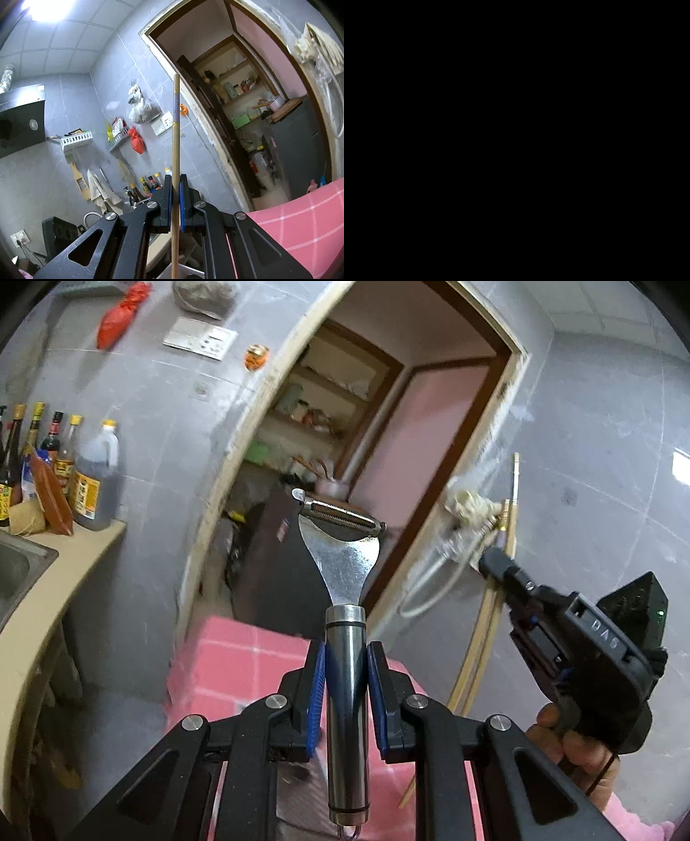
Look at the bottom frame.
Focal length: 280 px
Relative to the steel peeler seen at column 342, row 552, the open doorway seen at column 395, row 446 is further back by 1.478 metres.
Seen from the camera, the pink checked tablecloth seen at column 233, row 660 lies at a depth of 0.395 metres.
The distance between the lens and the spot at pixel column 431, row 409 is 1.406 metres.
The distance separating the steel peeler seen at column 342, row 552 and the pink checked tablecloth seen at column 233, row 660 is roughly 0.342 metres.
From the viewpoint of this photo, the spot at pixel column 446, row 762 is 0.049 metres away.
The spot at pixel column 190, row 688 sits 0.324 metres from the camera.
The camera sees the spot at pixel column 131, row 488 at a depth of 0.525 metres.
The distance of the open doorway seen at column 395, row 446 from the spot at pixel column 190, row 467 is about 1.356 metres.
